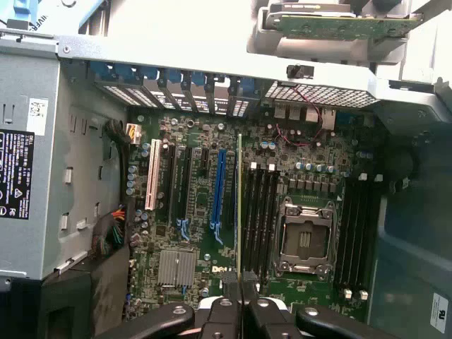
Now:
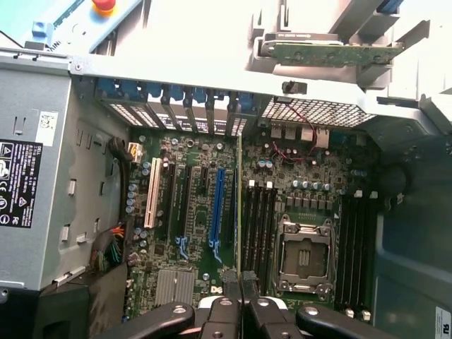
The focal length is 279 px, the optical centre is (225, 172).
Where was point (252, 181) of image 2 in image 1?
[254, 163]
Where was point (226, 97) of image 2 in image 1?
[227, 79]
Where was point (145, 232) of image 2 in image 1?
[146, 213]
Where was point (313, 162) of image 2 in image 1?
[318, 144]
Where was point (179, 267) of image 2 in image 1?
[181, 248]
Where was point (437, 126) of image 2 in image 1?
[451, 112]
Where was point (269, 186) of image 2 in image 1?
[271, 168]
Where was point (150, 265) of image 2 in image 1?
[152, 246]
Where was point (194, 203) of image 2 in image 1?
[195, 185]
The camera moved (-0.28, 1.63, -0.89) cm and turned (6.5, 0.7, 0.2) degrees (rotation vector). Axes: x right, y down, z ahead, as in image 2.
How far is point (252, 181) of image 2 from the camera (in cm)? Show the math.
Match in image 1: (254, 163)
Lens distortion: small
Without the rotation = (254, 163) rotated by (-6.5, -0.7, -0.2) degrees = (251, 195)
Parallax in y = 195 - 181 = 14 px
Pixels from centre = 195 - 172 = 23 px
Depth = (focal length · move down - pixels from centre · move ahead) / parallax = (279 · 1.63 - 23 · (-0.89)) / 14 = (454.77 - (-20.47)) / 14 = 475.24 / 14 = 33.9 cm
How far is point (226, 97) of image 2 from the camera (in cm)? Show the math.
Match in image 1: (227, 79)
Lens distortion: small
Without the rotation = (227, 79) rotated by (-6.5, -0.7, -0.2) degrees = (223, 113)
Parallax in y = 113 - 97 = 16 px
Pixels from centre = 113 - 172 = -59 px
Depth = (focal length · move down - pixels from centre · move ahead) / parallax = (279 · 1.63 - (-59) · (-0.89)) / 16 = (454.77 - 52.51) / 16 = 402.26 / 16 = 25.1 cm
